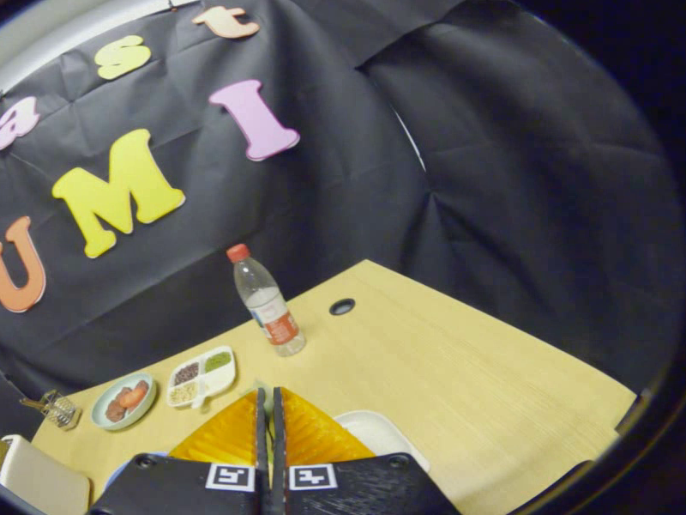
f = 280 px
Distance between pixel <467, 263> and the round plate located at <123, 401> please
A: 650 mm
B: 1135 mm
B: 1135 mm
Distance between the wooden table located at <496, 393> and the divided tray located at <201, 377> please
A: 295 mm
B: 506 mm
B: 506 mm
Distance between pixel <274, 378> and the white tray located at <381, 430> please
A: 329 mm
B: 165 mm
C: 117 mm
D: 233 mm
D: 233 mm
